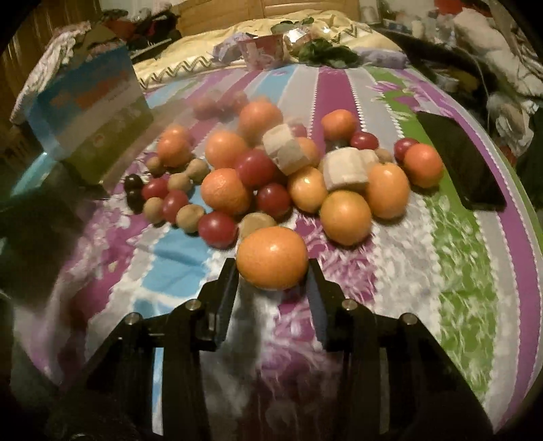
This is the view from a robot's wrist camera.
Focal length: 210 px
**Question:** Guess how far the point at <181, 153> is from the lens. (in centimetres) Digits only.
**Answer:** 21.2

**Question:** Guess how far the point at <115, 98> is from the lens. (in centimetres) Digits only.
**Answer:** 20.8

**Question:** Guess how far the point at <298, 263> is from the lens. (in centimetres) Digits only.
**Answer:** 10.0

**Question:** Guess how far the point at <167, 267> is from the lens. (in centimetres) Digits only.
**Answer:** 15.6

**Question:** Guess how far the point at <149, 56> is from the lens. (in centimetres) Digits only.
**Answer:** 102.8

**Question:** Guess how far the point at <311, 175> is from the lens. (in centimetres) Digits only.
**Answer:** 15.1

